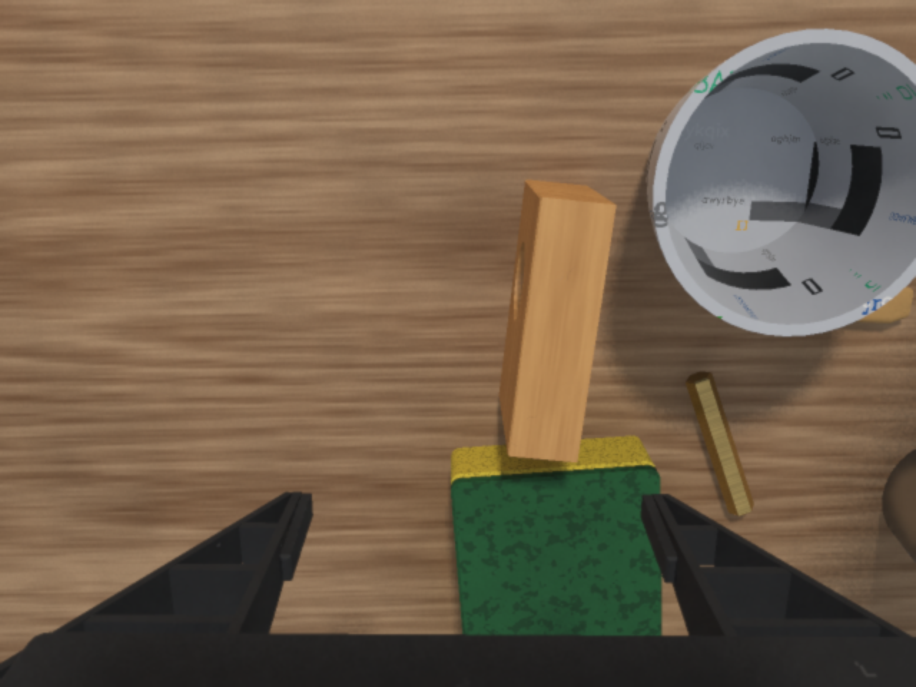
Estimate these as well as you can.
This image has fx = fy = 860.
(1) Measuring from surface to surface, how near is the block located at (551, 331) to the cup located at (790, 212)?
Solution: Approx. 9 mm.
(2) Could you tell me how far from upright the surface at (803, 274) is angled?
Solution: Approx. 11 deg.
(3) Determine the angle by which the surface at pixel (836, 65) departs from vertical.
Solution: Approx. 10 deg.
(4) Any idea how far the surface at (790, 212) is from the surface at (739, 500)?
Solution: Approx. 104 mm.
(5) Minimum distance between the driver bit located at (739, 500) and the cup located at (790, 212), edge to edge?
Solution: Approx. 40 mm.
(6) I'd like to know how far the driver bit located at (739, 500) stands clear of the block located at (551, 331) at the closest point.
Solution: Approx. 44 mm.
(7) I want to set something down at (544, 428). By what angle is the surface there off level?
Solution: Approx. 0 deg.
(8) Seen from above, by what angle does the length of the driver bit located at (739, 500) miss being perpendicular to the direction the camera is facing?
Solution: Approx. 69 deg.
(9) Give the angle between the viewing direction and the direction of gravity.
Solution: Approx. 16 deg.
